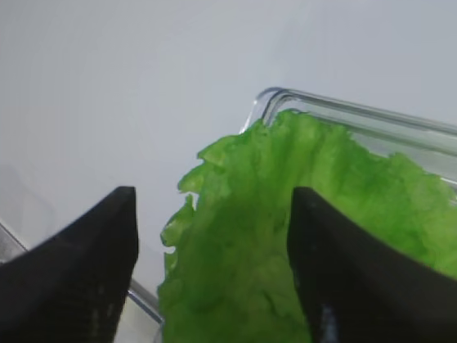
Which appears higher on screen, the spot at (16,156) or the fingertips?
the spot at (16,156)
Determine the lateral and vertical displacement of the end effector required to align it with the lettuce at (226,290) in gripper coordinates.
0.6 cm to the right, 4.4 cm down
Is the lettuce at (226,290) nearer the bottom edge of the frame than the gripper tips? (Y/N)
Y
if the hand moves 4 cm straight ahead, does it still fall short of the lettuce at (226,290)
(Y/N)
N
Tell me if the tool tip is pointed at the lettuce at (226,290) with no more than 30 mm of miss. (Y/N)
N
